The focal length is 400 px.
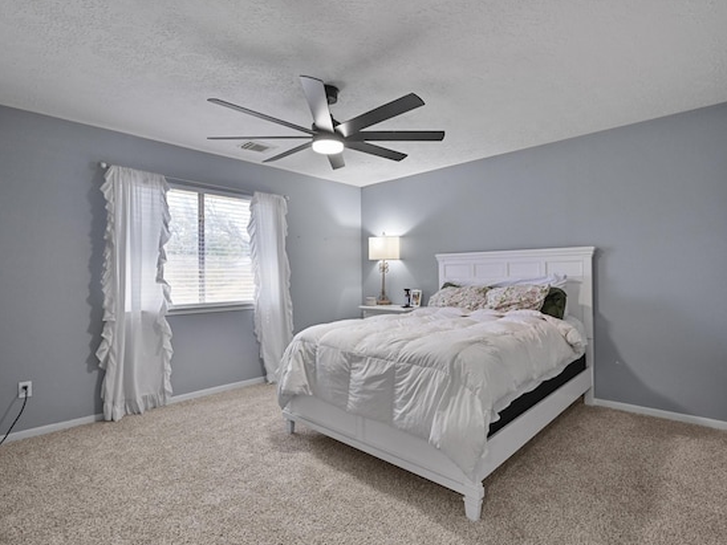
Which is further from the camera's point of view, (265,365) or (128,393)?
(265,365)

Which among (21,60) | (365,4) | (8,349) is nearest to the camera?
(365,4)

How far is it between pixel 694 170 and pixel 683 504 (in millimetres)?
2370

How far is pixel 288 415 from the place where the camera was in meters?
2.92

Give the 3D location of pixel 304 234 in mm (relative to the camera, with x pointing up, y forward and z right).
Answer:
(457, 4823, -697)

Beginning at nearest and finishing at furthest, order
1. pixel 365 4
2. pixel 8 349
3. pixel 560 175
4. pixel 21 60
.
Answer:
pixel 365 4
pixel 21 60
pixel 8 349
pixel 560 175

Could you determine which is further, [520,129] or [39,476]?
[520,129]

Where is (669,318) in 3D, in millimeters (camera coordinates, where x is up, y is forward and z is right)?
(-365, 3078, 2401)

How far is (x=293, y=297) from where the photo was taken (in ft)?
15.5

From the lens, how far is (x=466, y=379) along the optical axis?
191 cm

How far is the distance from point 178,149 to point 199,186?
38 centimetres

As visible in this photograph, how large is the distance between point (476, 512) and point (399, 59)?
241 cm

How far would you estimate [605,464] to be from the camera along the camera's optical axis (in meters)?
2.32

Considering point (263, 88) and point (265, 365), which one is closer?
point (263, 88)

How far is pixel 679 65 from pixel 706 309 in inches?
68.7

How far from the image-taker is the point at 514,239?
3988mm

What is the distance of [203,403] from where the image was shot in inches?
144

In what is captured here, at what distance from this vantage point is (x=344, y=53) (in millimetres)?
2273

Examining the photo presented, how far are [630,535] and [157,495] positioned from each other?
7.54 ft

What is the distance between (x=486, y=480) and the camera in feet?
7.19

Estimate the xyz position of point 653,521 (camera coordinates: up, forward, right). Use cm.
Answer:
(-114, 179, 133)

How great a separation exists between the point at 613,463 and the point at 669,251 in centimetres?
175

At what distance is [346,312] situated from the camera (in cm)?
534
